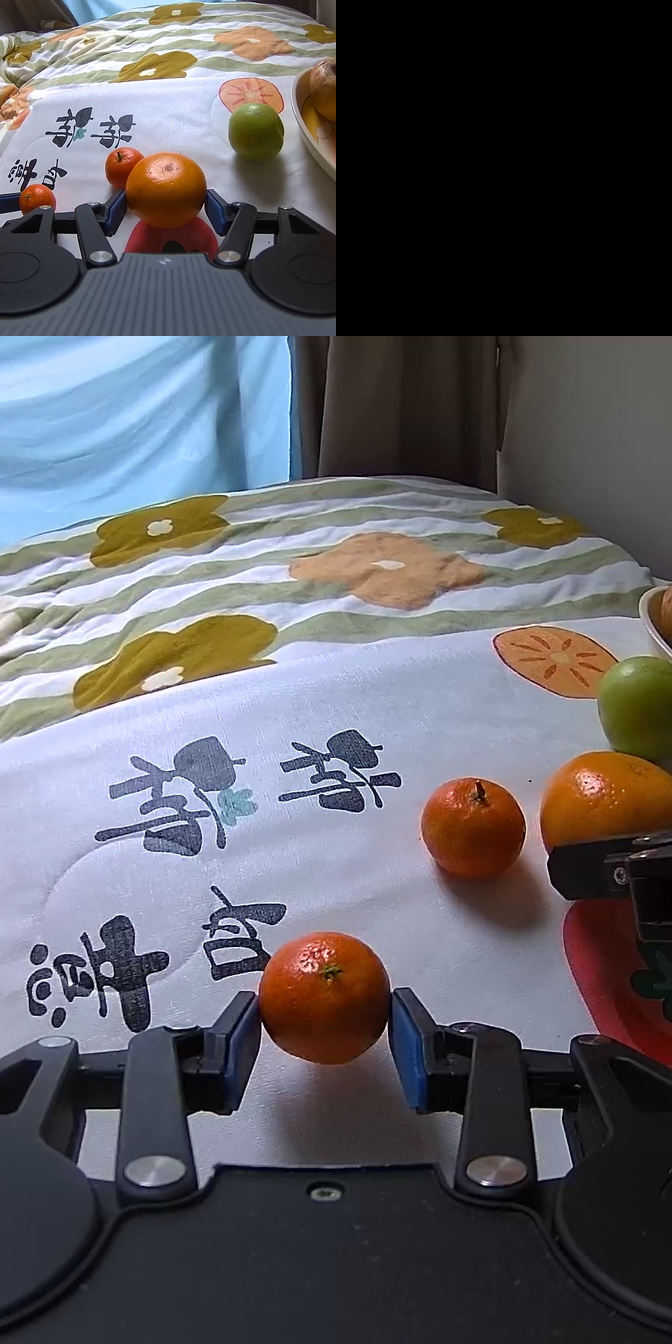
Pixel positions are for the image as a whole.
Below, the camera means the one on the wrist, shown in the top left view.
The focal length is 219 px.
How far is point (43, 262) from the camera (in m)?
0.048
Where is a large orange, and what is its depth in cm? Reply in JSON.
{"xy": [165, 189], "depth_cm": 12.1}
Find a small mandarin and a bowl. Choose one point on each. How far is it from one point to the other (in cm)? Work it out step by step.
Small mandarin: pixel (121, 170), depth: about 18.3 cm
Bowl: pixel (304, 126), depth: about 16.7 cm
Gap across the image: about 16.7 cm
Depth gap = 18.3 - 16.7 = 1.6 cm
Straight-line distance = sqrt(gap across the image^2 + depth gap^2) = sqrt(16.7^2 + 1.6^2) = 16.8 cm
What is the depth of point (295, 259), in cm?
4.9
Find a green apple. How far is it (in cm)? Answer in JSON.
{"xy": [256, 131], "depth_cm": 16.8}
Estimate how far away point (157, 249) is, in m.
0.159
